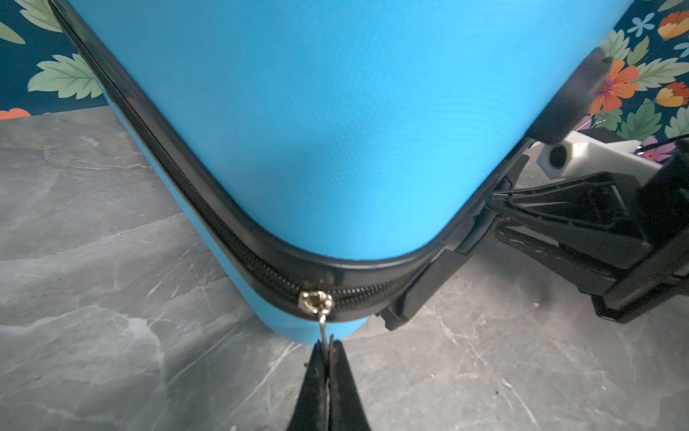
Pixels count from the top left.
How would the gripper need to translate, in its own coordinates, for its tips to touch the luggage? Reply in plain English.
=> That's 0.0 centimetres left, 8.1 centimetres up and 0.6 centimetres back.
